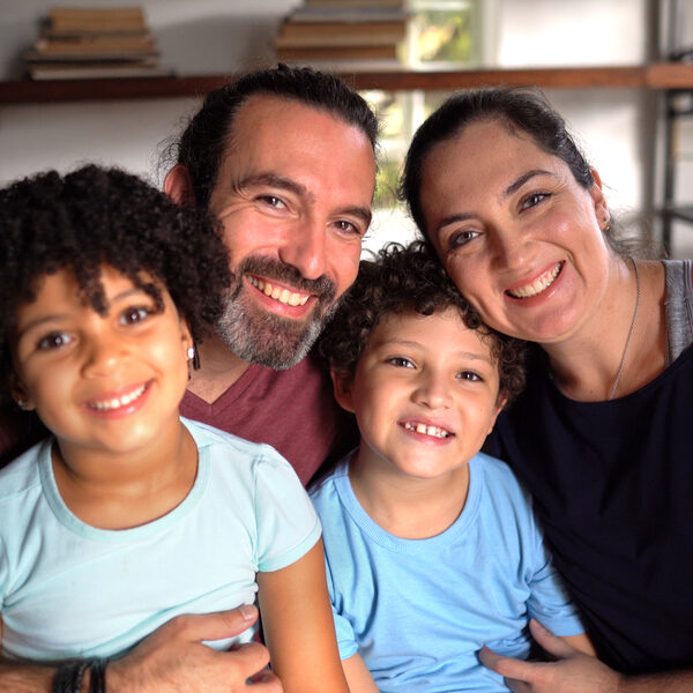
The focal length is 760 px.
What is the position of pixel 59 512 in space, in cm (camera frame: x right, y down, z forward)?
(-42, 24, 112)

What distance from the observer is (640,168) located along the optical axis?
3.71 meters

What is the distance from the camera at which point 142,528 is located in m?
1.13

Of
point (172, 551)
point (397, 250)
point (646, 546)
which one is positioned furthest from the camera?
point (397, 250)

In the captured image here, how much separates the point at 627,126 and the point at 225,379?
2.88m

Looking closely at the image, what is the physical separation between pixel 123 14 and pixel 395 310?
209cm

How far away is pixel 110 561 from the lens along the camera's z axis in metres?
1.12

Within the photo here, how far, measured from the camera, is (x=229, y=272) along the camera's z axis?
1.32m

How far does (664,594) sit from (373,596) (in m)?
0.52

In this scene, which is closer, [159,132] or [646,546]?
[646,546]

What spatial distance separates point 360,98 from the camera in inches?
64.4

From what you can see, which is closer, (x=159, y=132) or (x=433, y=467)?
(x=433, y=467)

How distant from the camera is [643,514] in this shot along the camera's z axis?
1.37 m

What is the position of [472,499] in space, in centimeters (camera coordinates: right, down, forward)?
(25, 31, 154)

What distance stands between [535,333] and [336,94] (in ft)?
2.09

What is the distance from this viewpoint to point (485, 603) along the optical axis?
149 cm

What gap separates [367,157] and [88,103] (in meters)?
2.31

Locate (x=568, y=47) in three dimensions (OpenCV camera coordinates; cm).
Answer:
(104, -139, 357)

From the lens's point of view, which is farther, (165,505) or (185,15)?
(185,15)

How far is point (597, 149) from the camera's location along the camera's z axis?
365 centimetres

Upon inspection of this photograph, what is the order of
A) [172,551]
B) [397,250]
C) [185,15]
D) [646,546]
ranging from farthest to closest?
[185,15] → [397,250] → [646,546] → [172,551]

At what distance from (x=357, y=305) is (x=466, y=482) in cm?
43

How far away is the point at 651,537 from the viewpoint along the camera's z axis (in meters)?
1.36
